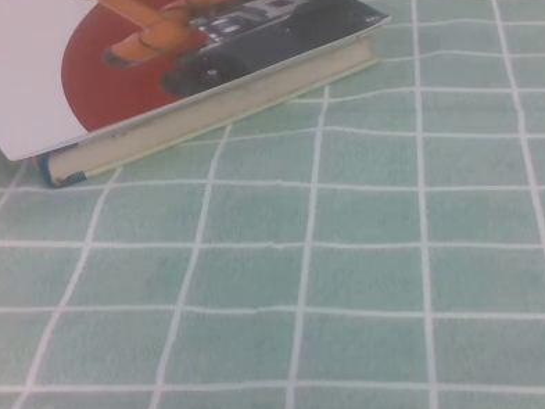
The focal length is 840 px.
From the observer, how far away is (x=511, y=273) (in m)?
0.316

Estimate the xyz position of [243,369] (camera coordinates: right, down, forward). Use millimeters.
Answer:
(-10, 58, 288)

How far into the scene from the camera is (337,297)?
31.4 cm

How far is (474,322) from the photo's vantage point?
0.974ft

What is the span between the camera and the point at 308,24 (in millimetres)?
442

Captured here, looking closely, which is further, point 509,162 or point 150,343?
point 509,162

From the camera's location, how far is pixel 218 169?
0.385 m

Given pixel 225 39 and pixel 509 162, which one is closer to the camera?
pixel 509 162

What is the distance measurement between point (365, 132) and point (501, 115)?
6.6cm

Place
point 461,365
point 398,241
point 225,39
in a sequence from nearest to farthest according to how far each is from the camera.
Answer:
1. point 461,365
2. point 398,241
3. point 225,39

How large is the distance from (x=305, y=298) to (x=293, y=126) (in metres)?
0.119

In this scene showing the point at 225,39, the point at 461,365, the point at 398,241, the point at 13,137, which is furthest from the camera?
the point at 225,39

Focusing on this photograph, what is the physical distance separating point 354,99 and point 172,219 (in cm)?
12.1

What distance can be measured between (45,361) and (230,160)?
13.4cm

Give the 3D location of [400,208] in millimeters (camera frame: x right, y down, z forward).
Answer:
(54, 2, 355)

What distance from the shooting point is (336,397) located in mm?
273

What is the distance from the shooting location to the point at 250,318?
30.9 centimetres

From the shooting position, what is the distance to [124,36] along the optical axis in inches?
17.44

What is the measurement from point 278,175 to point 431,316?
10.9cm

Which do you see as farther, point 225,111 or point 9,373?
point 225,111

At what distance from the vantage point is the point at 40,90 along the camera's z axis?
1.337ft

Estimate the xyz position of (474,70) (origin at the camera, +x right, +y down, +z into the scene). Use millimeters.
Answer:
(105, -69, 438)

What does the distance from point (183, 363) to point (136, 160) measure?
0.133m
